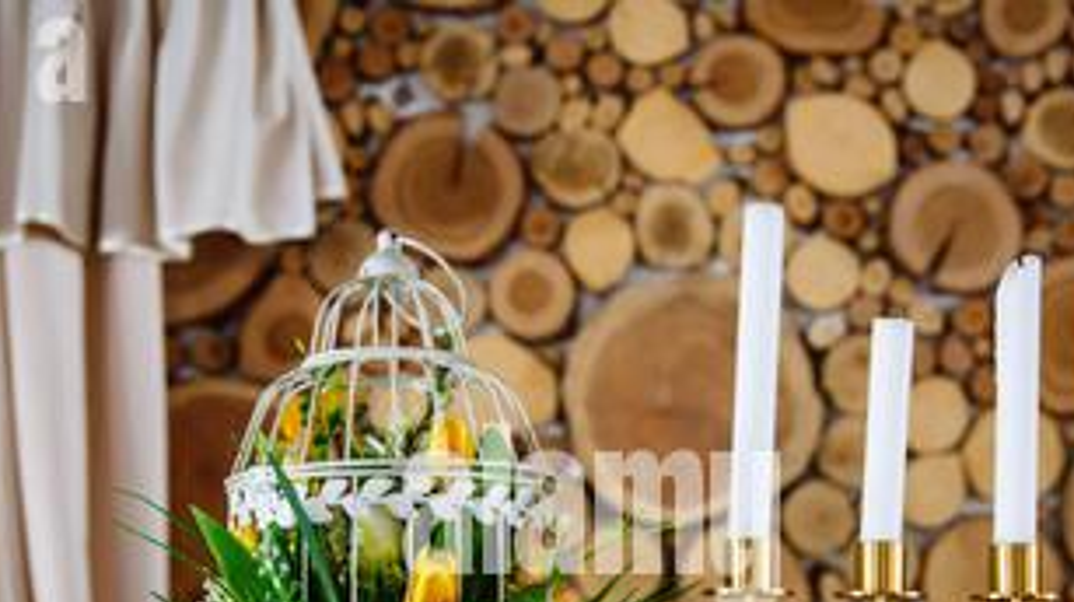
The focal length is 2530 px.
teleop here, will the white birdcage fit between the pads at 0.3 metres open?
a) No
b) Yes
Answer: b
the white candle seen at (757, 372), width
a) 0.02 metres
b) 0.05 metres
Answer: a
Let me know the length of the white candle seen at (757, 372).
a) 0.18 metres
b) 0.36 metres
c) 0.09 metres
Answer: a
